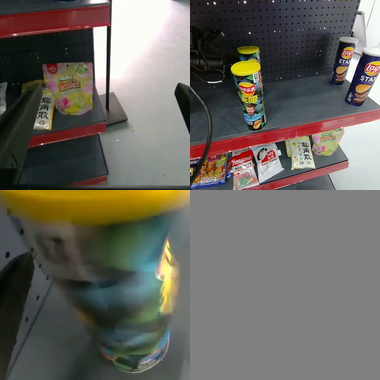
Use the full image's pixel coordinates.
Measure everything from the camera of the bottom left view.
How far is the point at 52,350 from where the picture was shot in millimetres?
263

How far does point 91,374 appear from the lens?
0.24 metres

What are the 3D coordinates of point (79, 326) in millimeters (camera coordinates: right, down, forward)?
(-16, 43, 269)

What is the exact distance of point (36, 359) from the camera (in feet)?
0.86

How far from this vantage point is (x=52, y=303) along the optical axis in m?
0.29

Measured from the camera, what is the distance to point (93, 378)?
0.788ft

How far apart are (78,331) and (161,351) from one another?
3.58 inches

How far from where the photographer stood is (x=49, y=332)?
0.27 metres

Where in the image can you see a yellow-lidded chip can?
(128,313)

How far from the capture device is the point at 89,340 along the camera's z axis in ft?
0.85

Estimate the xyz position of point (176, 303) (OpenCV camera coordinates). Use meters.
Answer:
(0.085, 0.020, 0.259)

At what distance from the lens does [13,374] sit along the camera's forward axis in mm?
257

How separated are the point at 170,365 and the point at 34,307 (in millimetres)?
146
